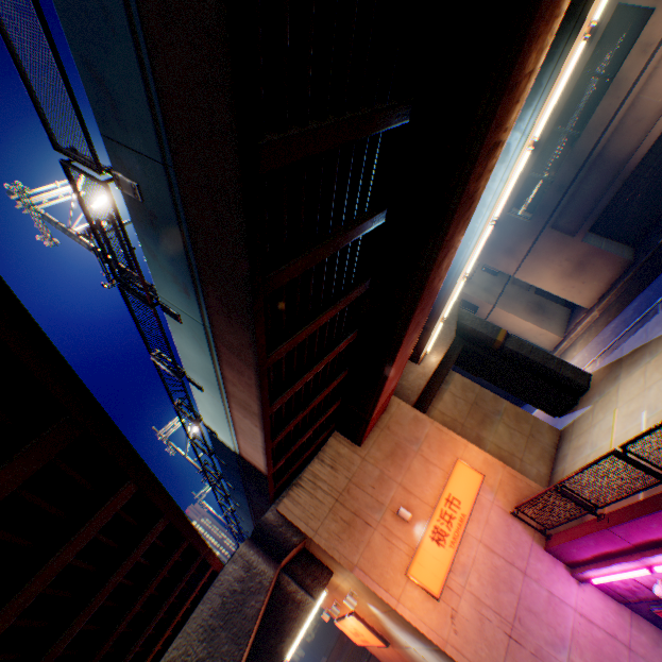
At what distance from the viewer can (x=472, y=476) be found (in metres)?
12.6

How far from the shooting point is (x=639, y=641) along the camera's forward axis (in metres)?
9.95

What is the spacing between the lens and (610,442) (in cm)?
1298

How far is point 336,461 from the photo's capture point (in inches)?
493

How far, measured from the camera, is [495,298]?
30.6 meters

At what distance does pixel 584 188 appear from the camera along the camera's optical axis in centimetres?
2210

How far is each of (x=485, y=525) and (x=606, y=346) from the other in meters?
13.4

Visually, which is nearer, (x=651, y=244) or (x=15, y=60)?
(x=15, y=60)

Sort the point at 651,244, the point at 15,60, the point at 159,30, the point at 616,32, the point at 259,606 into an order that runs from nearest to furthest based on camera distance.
the point at 159,30 < the point at 15,60 < the point at 259,606 < the point at 616,32 < the point at 651,244

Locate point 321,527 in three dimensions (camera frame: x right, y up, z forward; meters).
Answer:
(-0.32, -6.40, 11.01)

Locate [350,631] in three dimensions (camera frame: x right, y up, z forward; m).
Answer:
(0.95, -15.23, 17.11)

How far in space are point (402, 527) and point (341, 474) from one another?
8.48 feet

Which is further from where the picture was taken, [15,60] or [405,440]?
[405,440]

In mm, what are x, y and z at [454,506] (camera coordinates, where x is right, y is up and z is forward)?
(4274, -6097, 11823)

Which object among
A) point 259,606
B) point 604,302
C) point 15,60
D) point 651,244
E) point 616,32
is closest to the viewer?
point 15,60

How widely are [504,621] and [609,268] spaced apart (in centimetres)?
2337

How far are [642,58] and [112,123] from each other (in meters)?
25.5

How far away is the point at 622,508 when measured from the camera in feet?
29.4

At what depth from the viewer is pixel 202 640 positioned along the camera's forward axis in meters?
9.17

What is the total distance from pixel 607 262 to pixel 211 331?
1087 inches

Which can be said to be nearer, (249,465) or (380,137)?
(380,137)

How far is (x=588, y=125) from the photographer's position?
66.1 ft

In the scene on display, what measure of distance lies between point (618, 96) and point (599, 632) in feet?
80.7
